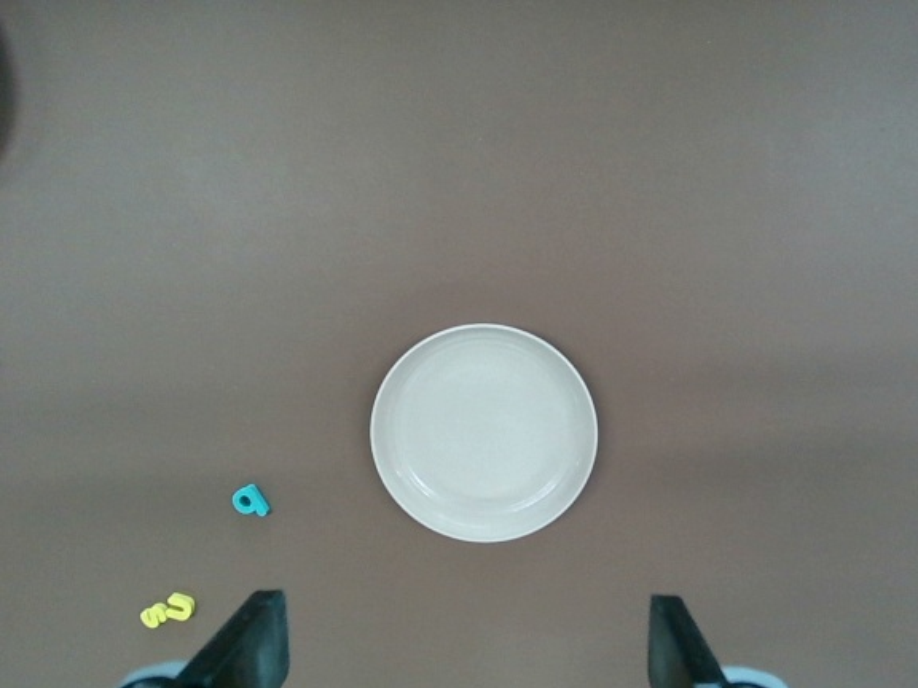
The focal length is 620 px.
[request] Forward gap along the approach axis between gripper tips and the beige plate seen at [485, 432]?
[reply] 39.5 centimetres
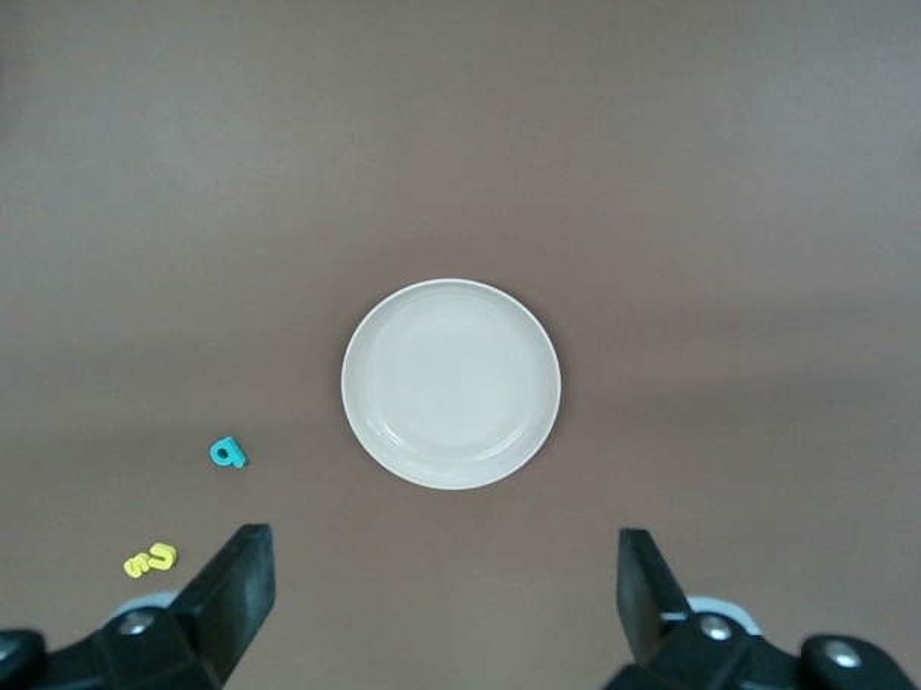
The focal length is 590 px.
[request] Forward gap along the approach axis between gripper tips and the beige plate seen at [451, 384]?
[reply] 38.6 centimetres
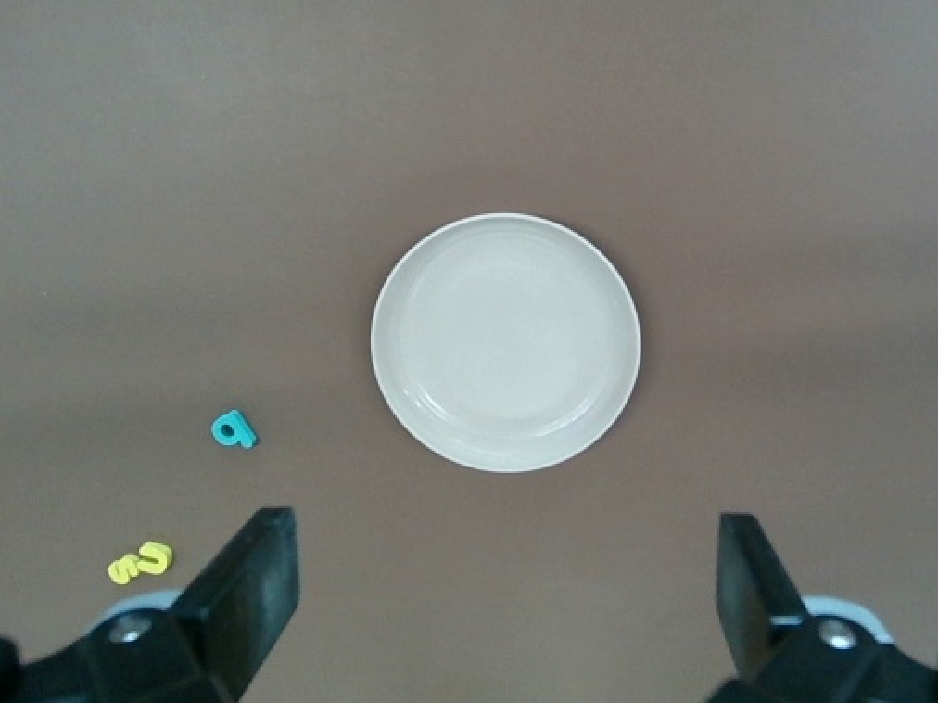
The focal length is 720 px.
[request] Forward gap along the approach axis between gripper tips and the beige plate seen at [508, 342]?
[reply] 38.3 centimetres
